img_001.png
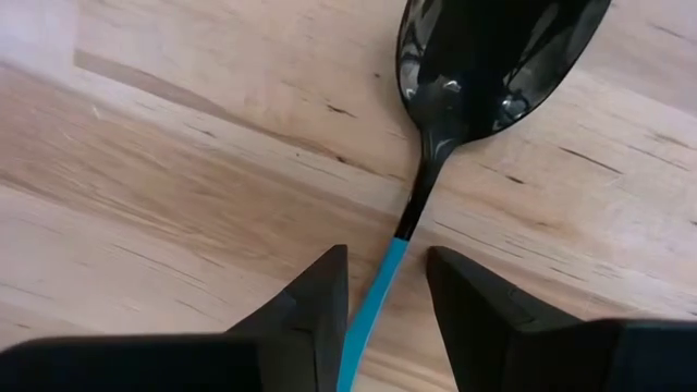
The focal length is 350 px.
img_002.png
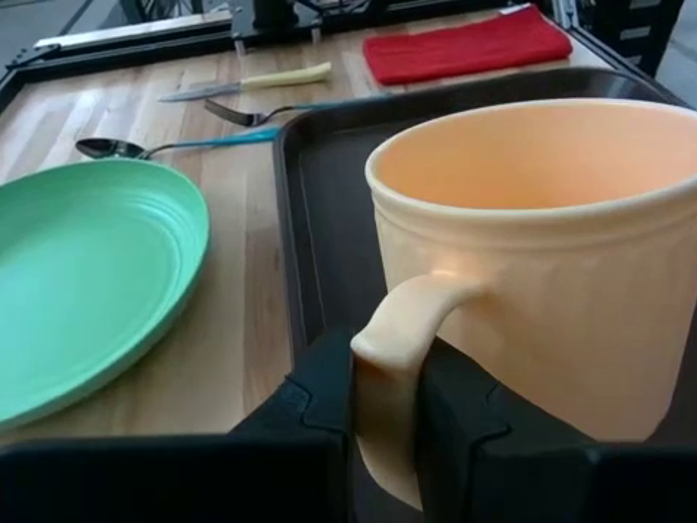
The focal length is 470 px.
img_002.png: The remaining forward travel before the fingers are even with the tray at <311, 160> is 35.8 centimeters.
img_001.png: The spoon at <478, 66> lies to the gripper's right.
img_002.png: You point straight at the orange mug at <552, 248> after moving 3.1 centimeters to the right and 2.7 centimeters up.
